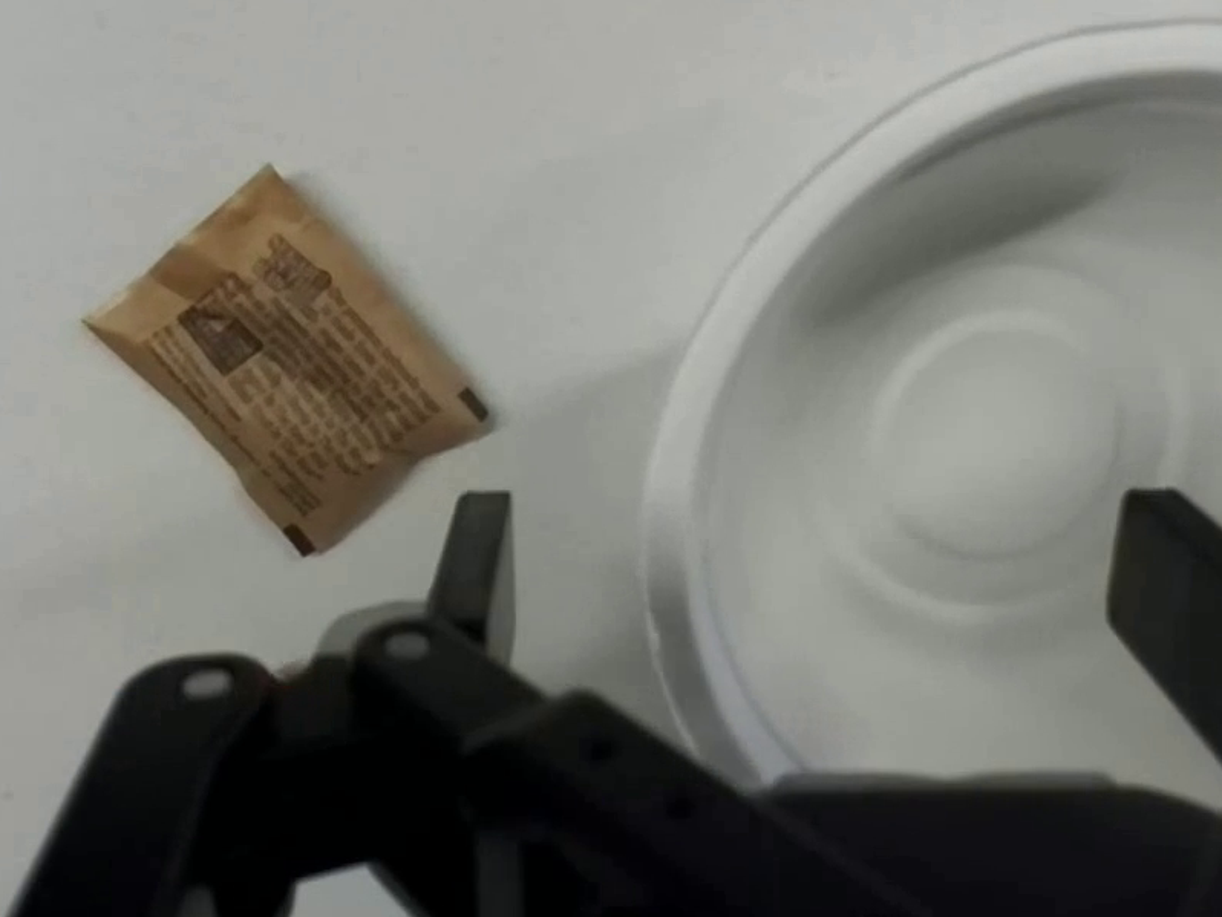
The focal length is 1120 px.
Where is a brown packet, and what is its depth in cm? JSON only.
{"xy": [291, 365], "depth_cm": 21.0}
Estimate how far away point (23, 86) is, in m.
0.199
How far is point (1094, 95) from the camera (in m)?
0.205
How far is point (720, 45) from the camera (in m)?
0.206
